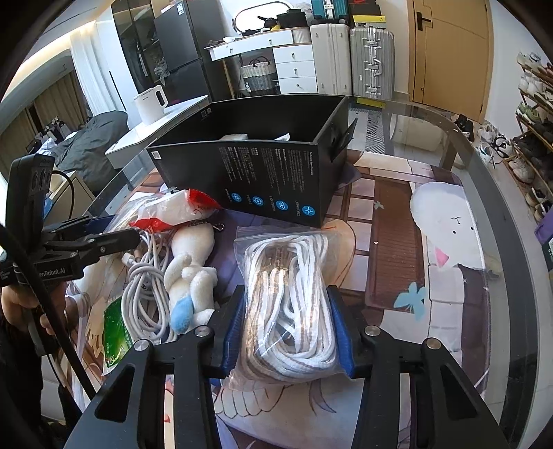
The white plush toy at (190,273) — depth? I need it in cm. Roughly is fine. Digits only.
12

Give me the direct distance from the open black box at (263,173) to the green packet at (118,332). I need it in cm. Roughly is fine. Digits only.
17

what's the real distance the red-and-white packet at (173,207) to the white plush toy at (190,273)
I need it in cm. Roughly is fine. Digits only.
5

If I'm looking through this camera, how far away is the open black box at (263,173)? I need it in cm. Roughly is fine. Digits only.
14

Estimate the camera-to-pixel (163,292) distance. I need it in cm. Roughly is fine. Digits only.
13

